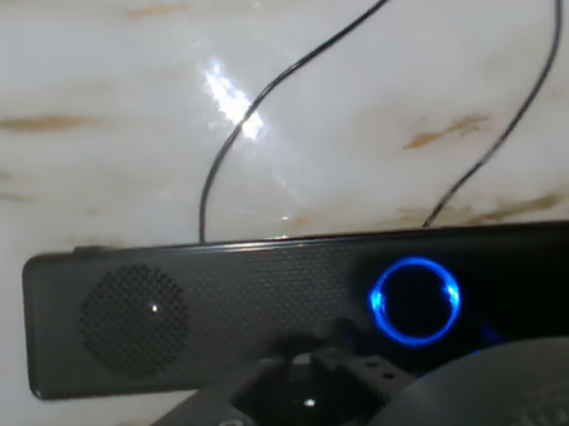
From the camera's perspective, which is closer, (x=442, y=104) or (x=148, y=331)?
(x=148, y=331)

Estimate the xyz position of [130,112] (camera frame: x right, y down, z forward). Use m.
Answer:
(-0.076, -0.050, 0.292)

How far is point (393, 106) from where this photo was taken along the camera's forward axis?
287mm

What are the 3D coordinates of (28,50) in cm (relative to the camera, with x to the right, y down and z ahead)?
(-12.5, -8.0, 29.2)

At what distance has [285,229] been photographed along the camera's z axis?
293 millimetres

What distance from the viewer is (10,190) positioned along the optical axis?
0.975ft

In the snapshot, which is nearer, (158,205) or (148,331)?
(148,331)

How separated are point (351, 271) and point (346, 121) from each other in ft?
0.292

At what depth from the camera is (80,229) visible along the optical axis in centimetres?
29.7

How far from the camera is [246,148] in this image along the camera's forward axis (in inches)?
11.46

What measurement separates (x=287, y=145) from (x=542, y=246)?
0.425 ft

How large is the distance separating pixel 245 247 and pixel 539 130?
163mm

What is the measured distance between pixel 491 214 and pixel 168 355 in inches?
6.73

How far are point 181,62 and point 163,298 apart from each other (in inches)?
4.74

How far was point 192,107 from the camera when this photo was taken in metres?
0.291

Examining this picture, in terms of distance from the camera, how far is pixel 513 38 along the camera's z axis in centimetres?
28.2

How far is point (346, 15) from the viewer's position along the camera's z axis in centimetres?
28.5

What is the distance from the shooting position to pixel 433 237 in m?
0.232

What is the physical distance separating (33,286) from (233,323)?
0.081 metres

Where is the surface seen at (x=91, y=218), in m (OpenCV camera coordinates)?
(-0.097, 0.003, 0.297)

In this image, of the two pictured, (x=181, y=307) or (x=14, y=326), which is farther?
(x=14, y=326)
